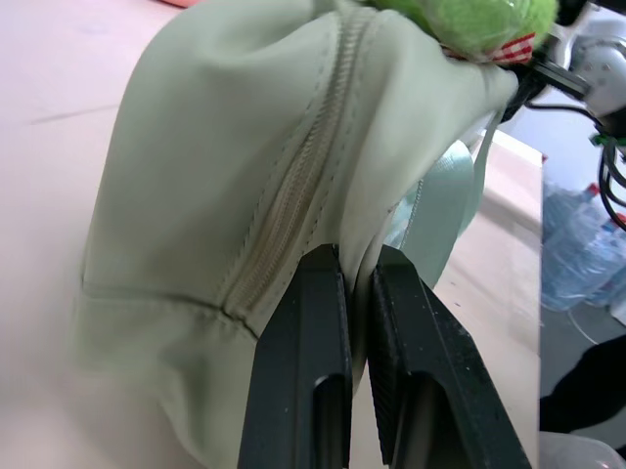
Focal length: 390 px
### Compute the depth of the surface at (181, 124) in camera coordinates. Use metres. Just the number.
0.10

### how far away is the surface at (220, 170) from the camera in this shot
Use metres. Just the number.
0.10

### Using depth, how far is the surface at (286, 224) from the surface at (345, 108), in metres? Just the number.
0.03

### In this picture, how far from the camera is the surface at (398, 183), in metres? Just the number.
0.08

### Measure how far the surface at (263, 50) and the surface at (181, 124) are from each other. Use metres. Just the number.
0.03

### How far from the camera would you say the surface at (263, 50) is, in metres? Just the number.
0.09

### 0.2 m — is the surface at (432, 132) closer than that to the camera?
Yes.

